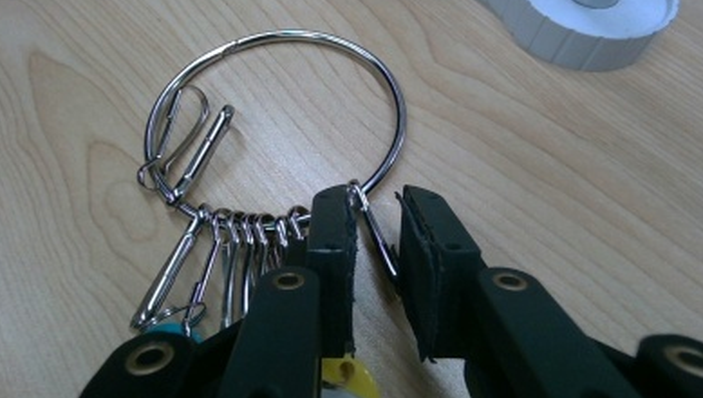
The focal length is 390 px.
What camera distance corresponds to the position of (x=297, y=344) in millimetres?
54

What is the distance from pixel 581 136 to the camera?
0.135 m

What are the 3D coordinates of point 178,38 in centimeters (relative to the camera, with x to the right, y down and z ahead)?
(-6.9, -6.4, 15.3)

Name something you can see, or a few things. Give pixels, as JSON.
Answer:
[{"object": "large metal key ring", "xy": [275, 38]}]

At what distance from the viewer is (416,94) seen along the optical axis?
5.59 inches

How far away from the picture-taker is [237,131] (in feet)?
0.439

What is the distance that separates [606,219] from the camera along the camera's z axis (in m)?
0.121

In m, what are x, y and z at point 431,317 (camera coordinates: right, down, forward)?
(0.015, 0.022, 0.075)

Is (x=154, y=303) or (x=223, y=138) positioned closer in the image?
(x=154, y=303)

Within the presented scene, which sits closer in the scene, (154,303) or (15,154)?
(154,303)

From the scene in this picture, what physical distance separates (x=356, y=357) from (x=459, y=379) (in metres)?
0.027

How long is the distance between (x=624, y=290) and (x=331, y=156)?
9.4 cm

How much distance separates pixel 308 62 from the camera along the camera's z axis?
5.84 inches

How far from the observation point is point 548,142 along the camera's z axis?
0.134 metres

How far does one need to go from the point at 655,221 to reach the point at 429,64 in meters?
0.090

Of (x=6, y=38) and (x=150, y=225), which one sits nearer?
(x=150, y=225)

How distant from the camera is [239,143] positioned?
131mm

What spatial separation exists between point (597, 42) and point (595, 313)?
9.3cm
